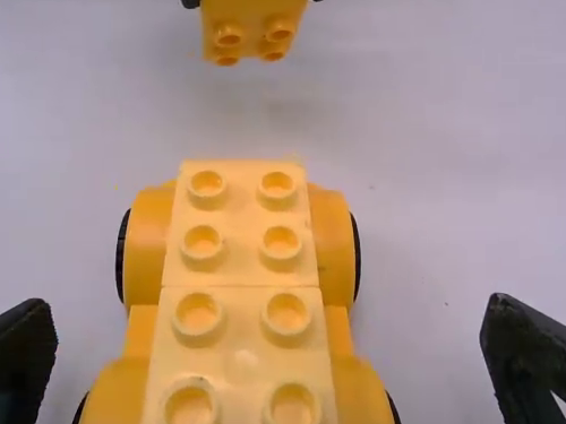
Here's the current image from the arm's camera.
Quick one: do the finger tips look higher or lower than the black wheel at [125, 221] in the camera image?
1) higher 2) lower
2)
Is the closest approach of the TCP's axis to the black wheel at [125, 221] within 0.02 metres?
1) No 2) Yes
1)
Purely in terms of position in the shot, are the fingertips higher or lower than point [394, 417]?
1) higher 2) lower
1)
